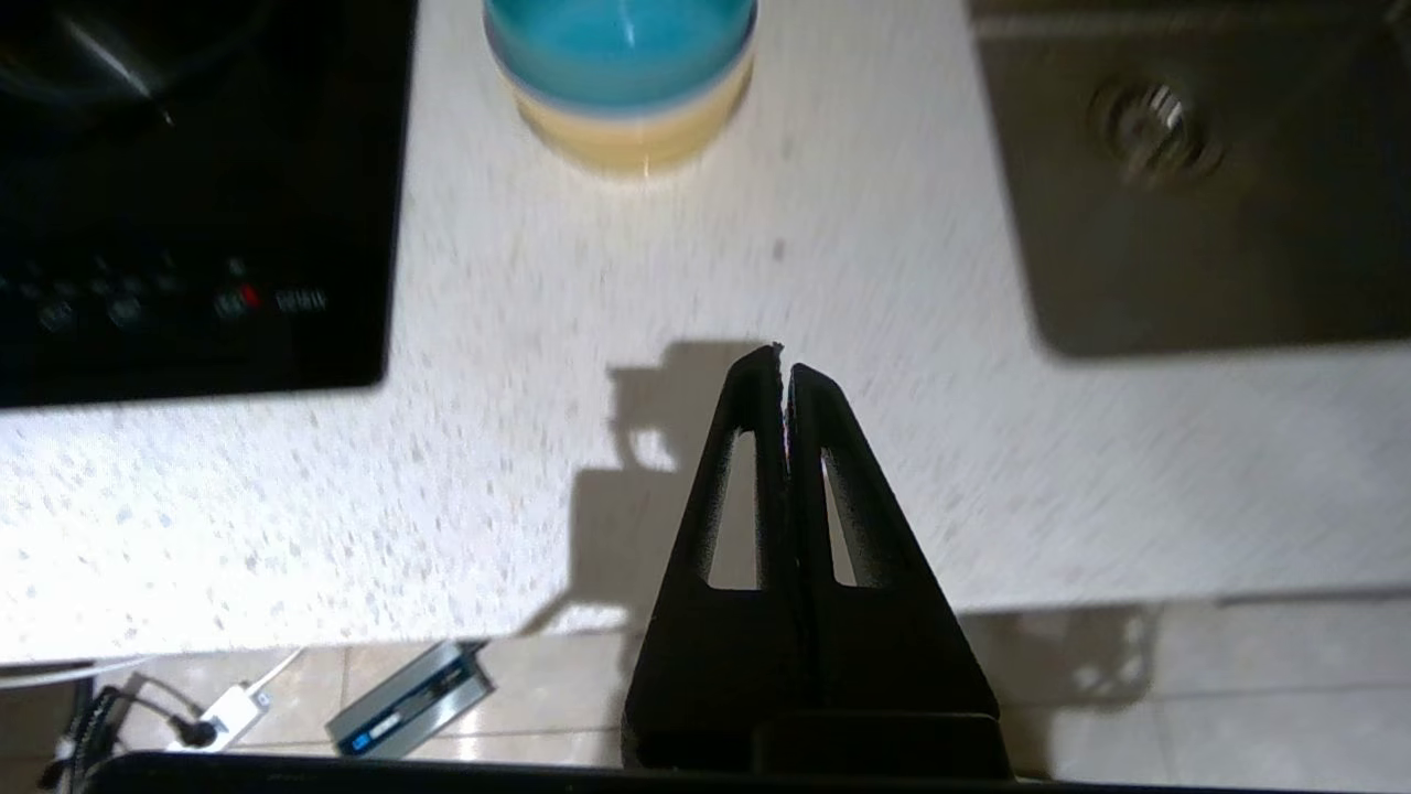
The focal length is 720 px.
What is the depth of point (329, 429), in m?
0.319
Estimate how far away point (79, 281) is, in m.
0.333
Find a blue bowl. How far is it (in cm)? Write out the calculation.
Position in the image: (600, 53)
Opposite edges: (496, 55), (735, 55)
Apparent size = 735 - 496 = 239 px
Real size ~ 10.3 cm
Depth = focal length * real size / apparent size = 720 * 10.3 / 239 = 31.0 cm
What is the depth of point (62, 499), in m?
0.307
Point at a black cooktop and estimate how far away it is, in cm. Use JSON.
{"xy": [203, 119], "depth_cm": 36.7}
